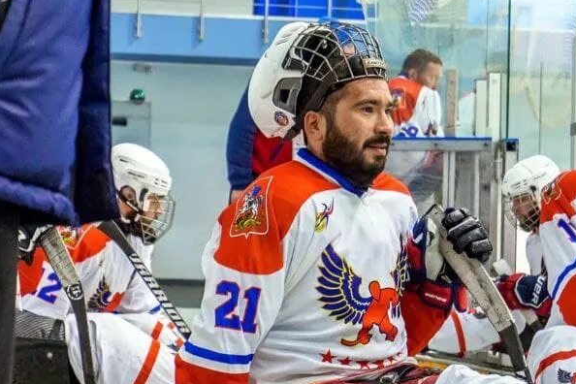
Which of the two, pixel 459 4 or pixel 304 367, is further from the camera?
pixel 459 4

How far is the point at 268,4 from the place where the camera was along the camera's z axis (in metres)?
11.6

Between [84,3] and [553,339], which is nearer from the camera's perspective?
[84,3]

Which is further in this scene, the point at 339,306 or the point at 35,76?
the point at 339,306

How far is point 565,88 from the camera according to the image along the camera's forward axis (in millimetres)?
4651

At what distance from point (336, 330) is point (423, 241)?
351 millimetres

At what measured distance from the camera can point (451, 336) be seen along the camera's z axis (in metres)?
3.69

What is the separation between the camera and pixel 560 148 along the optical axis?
181 inches

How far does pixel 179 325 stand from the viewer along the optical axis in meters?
3.03

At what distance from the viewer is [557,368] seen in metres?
2.68

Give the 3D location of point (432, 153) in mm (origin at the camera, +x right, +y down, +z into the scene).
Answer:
(628, -164, 4878)

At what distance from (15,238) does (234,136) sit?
3.03 meters

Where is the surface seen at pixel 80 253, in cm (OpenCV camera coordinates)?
(-66, 19, 351)

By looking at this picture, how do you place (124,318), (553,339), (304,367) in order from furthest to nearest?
(124,318) > (553,339) > (304,367)

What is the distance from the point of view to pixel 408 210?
252 cm

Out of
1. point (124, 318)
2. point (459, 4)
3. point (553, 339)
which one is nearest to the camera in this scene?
point (553, 339)

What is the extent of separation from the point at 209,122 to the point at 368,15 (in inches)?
236

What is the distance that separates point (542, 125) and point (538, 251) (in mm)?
1412

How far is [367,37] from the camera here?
8.24 ft

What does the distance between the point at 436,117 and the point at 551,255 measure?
8.84 feet

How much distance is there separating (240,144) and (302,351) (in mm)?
1737

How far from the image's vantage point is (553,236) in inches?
121

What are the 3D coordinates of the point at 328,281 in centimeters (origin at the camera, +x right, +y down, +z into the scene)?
(8, 19, 231)
